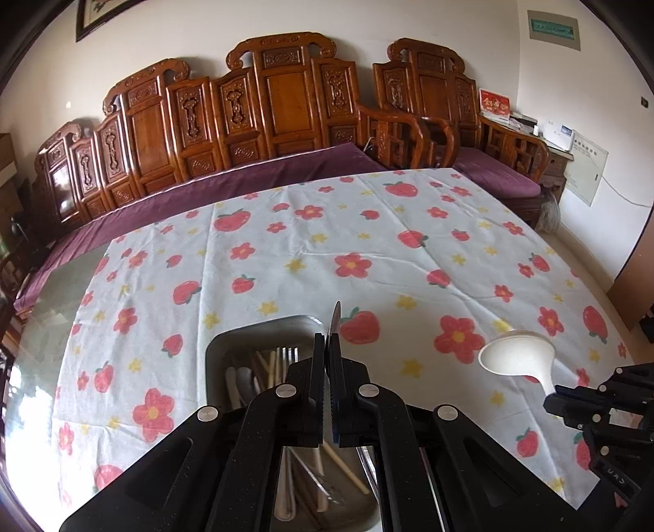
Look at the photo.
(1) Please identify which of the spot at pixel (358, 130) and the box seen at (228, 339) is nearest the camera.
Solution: the box seen at (228, 339)
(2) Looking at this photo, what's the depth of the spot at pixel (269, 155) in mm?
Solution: approximately 1057 mm
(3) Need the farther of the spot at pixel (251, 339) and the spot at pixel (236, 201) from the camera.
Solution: the spot at pixel (236, 201)
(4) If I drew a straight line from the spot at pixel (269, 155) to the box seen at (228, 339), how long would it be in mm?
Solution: approximately 1054 mm
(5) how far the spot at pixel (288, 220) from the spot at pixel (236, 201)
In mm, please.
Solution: approximately 171 mm
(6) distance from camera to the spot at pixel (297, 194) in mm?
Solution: approximately 537 mm
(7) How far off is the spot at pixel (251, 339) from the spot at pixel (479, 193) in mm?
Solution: approximately 611 mm
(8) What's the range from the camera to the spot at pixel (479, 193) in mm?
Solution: approximately 529 mm
